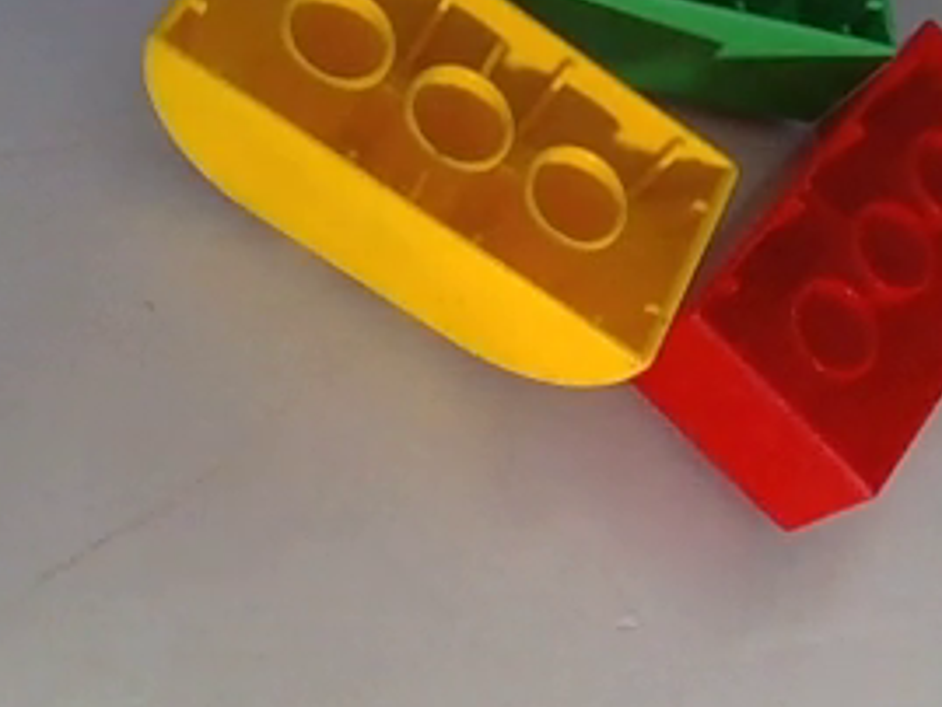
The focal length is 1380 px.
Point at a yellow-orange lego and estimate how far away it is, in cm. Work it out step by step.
Location: (372, 99)
Endpoints: (347, 271), (525, 20)
Apparent size = √((525 − 347)² + (271 − 20)²) = 308 px
Actual size ≈ 3.6 cm
Distance from the camera = focal length × actual size ÷ apparent size = 1380 × 3.6 ÷ 308 = 16.1 cm
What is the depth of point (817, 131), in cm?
18.8
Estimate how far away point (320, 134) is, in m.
0.146
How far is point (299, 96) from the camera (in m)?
0.146
